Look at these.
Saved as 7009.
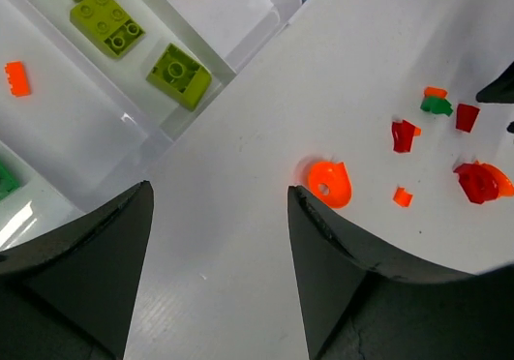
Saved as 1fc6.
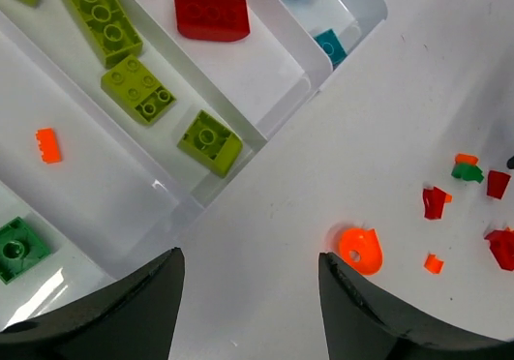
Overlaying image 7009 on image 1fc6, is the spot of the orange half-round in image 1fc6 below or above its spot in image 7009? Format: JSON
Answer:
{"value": "below"}
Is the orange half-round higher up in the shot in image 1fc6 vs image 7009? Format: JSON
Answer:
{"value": "no"}
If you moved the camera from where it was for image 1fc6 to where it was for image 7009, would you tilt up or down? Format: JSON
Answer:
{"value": "down"}
